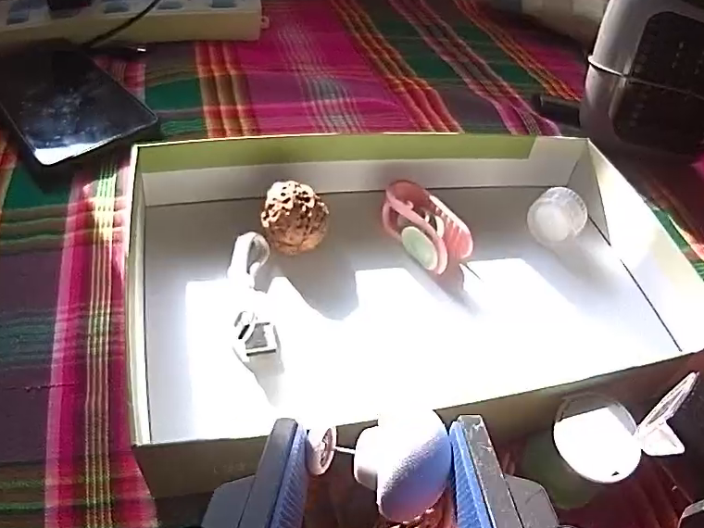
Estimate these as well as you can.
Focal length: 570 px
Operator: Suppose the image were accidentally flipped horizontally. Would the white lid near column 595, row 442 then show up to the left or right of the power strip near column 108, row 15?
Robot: Left.
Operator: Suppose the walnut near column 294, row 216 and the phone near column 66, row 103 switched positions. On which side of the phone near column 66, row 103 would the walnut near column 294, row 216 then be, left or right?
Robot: Left.
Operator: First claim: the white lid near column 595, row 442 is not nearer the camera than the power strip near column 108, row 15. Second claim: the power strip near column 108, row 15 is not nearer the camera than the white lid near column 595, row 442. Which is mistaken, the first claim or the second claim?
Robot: The first claim.
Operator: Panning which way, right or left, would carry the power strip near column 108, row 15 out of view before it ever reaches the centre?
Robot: Right.
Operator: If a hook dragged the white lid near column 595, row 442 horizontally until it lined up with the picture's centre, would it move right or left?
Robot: Left.
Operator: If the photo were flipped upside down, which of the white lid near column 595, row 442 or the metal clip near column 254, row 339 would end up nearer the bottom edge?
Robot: The metal clip.
